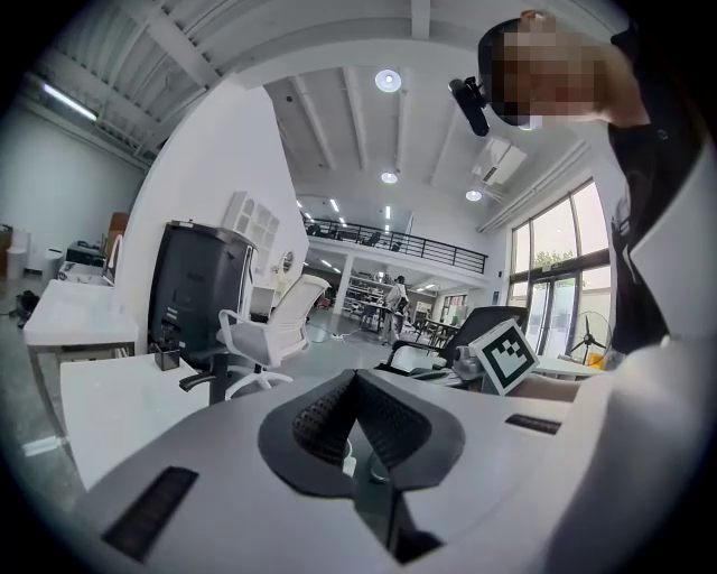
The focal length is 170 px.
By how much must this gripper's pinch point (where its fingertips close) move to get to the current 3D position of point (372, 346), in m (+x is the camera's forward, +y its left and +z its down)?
(2.963, -0.304, 1.076)

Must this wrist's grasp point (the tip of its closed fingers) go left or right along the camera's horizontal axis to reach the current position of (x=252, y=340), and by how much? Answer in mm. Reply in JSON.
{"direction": "left", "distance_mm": 552}

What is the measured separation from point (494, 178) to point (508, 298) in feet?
11.559

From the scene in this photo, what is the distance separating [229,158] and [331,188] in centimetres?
521.7

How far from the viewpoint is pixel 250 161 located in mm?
1958

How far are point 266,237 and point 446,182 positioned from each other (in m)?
5.990

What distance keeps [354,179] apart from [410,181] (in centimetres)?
216.3

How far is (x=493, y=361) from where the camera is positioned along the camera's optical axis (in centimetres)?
13.9

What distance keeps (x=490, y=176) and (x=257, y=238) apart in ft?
18.033

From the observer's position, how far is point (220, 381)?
28.8 cm

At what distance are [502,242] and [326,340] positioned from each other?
6.080 meters

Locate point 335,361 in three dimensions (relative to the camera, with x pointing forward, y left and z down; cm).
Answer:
(201.6, 25.5, 93.7)

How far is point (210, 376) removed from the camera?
0.271 metres

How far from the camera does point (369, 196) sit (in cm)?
604.0

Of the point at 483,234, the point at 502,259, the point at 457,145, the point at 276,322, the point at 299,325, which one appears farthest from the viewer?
the point at 483,234

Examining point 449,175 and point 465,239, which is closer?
point 449,175

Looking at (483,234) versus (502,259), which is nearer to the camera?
(502,259)

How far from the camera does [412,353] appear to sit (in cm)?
106.9

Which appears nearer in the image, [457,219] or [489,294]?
[489,294]

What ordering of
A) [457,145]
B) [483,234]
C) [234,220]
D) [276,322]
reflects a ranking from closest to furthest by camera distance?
[276,322]
[234,220]
[457,145]
[483,234]

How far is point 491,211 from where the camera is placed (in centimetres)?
471.4

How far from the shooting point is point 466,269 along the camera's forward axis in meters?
5.287

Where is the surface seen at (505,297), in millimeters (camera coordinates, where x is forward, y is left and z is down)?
(4181, -4579, 324)

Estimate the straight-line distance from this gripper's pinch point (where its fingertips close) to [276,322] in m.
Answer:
0.827

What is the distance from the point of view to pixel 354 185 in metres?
6.070

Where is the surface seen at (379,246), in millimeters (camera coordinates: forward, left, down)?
(6230, -877, -1545)

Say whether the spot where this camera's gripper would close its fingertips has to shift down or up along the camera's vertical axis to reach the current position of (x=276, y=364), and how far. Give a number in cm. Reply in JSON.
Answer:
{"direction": "down", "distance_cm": 34.6}
